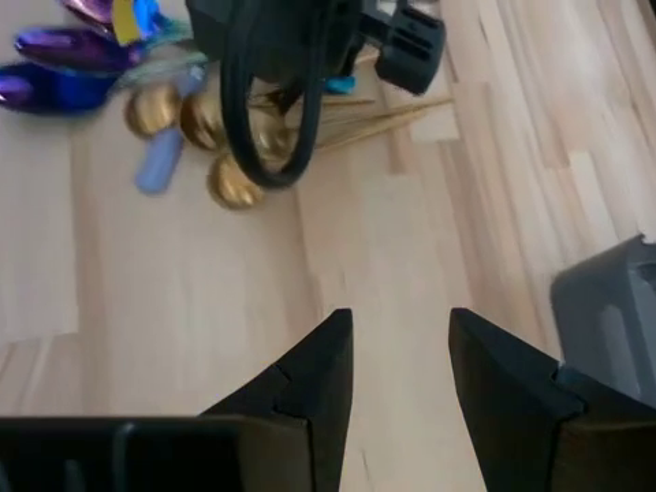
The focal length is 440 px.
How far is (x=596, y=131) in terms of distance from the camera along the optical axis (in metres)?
0.368

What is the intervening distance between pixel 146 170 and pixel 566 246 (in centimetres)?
30.9

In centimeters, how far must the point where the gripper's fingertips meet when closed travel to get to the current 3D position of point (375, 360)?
18.8

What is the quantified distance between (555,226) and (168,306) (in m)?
0.287

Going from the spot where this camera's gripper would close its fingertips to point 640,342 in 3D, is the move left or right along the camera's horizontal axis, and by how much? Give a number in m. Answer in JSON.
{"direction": "right", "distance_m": 0.158}

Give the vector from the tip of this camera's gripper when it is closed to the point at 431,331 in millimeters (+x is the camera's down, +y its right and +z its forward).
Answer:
(39, 51, 191)

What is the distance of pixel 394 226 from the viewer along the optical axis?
31.4cm

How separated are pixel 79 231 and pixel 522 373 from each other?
279 mm

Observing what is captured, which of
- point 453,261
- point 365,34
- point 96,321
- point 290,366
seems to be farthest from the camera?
point 453,261

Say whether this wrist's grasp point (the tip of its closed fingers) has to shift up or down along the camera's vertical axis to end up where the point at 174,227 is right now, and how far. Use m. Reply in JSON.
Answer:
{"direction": "up", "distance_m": 0.031}

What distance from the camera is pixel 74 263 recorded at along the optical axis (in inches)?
10.83

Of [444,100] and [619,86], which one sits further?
[619,86]

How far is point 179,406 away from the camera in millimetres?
264

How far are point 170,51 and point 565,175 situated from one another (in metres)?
0.317

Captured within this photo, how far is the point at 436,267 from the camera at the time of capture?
31.1 centimetres

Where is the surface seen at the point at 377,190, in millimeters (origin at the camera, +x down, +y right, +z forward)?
(-40, 37, 319)

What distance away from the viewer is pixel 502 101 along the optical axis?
35.9cm

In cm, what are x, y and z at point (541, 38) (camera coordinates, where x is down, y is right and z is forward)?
(-18.7, 19.4, 38.4)

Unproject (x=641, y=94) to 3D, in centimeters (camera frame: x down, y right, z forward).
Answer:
(-14.2, 29.4, 38.9)

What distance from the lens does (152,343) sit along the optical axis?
10.63 inches

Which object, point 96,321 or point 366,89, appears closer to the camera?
point 96,321

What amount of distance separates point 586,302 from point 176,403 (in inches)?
10.35

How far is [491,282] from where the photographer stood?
315 mm

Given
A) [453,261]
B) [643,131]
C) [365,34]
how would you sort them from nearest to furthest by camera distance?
[365,34], [453,261], [643,131]

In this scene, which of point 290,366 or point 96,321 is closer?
point 290,366

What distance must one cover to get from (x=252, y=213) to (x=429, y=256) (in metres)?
0.127

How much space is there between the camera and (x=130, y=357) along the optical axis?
26.6 centimetres
